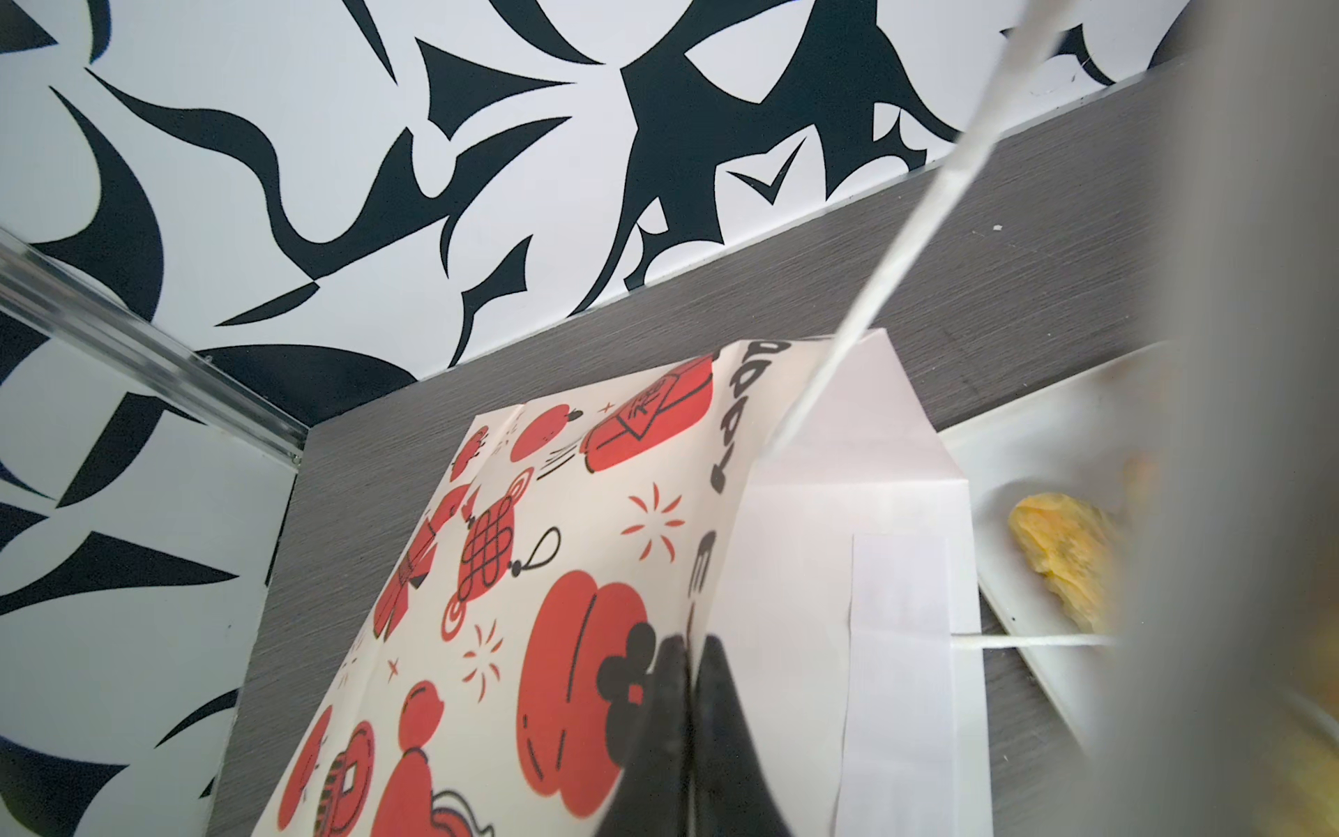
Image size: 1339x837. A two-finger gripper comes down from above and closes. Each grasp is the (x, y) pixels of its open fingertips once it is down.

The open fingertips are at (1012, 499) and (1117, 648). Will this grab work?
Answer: Yes

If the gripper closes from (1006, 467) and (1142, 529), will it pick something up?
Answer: No

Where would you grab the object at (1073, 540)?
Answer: [[1004, 582], [1126, 548]]

